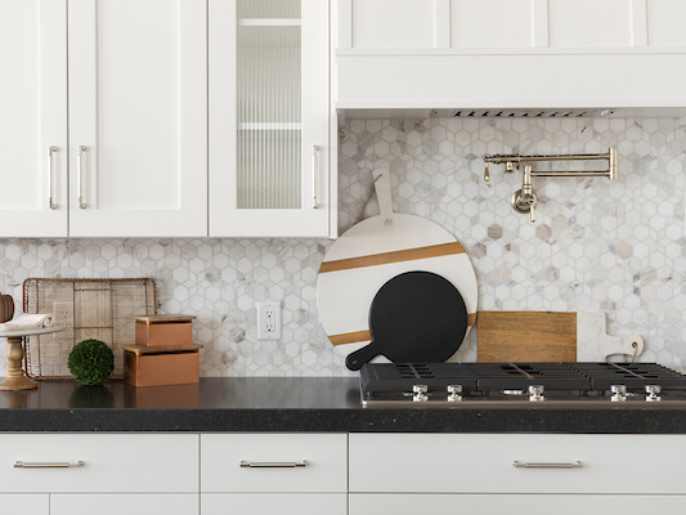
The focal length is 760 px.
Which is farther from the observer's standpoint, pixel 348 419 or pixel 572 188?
pixel 572 188

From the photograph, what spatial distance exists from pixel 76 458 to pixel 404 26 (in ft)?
4.95

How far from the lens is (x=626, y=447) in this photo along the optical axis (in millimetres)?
2014

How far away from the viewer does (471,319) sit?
8.55 ft

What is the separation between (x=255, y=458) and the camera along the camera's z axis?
2.03 meters

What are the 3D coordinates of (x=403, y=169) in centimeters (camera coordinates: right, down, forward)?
(21, -30, 263)

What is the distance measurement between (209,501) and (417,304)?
96 centimetres

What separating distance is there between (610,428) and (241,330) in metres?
1.24

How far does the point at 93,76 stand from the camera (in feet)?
7.39

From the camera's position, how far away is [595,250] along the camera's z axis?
8.64 ft

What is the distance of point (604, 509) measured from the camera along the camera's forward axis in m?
2.02

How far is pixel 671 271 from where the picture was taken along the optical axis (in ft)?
8.64

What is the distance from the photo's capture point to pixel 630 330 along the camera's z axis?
263cm

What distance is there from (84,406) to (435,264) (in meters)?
1.22

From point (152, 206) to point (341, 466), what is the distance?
3.08ft

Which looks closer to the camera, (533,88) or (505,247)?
(533,88)

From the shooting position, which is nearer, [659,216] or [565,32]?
[565,32]

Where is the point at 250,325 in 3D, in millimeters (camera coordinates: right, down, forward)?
(-321, 234, 2635)

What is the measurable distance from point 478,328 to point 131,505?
126cm

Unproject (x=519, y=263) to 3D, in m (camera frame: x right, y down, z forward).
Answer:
(0.61, 0.02, 2.63)

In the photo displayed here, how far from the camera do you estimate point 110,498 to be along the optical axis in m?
2.02
